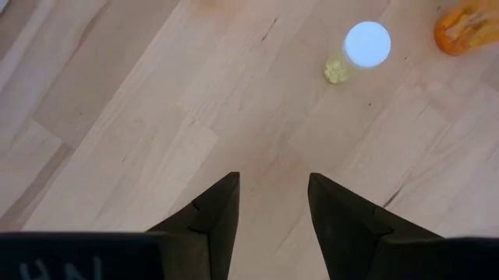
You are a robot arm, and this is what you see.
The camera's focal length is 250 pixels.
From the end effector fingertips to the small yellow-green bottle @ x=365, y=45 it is 4 inches.
